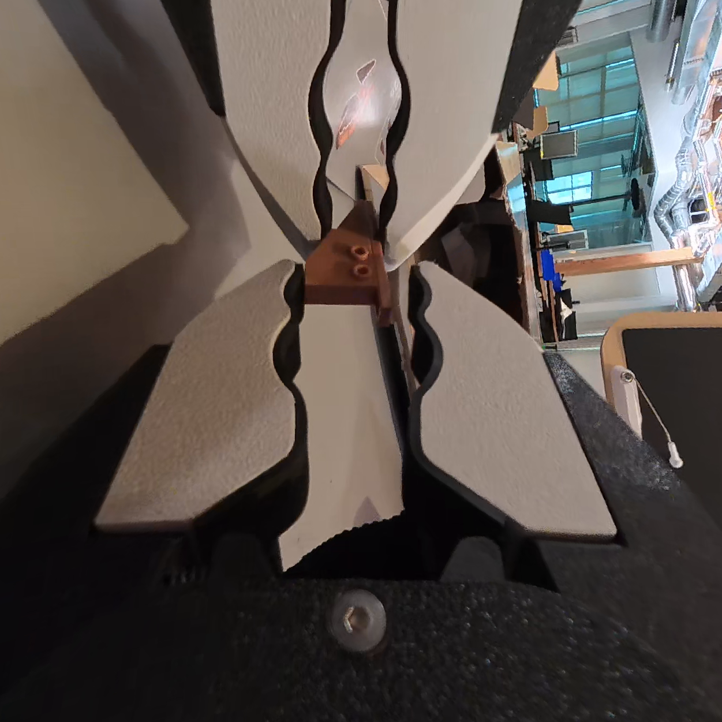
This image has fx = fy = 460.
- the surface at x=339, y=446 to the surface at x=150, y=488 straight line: 17.4 cm
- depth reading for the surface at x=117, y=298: 12.4 cm
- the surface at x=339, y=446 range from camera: 24.1 cm
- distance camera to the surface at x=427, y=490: 7.5 cm
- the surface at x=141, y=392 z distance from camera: 8.4 cm
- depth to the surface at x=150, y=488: 7.0 cm
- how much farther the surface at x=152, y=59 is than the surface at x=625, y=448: 5.6 cm
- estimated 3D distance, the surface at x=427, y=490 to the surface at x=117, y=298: 9.8 cm
